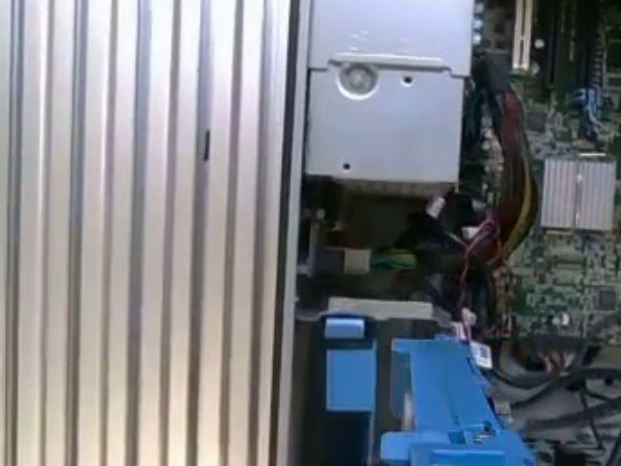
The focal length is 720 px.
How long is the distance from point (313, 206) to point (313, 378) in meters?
0.077

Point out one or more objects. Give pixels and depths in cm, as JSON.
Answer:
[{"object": "blue bracket", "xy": [448, 432], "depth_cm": 12.8}]

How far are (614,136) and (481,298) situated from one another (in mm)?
138

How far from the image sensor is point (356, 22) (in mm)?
298

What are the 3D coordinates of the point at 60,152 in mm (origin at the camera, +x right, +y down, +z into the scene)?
(-163, -52, 495)

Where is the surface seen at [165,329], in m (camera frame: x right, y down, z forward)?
(-0.096, 0.065, 0.489)

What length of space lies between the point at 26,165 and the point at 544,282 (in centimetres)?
34.6

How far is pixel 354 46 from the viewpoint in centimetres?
29.8

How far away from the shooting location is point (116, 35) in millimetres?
491

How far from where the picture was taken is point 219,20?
486mm

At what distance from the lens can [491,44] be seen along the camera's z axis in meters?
0.433

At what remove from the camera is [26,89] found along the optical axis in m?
0.498

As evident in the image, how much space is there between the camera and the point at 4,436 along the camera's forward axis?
0.497 m

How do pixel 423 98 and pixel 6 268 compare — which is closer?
pixel 423 98

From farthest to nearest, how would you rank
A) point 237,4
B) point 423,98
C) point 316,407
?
point 237,4 → point 316,407 → point 423,98

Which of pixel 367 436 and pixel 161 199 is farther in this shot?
pixel 161 199

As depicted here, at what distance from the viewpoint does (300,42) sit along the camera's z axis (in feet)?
0.976

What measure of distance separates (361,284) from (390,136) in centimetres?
8.9
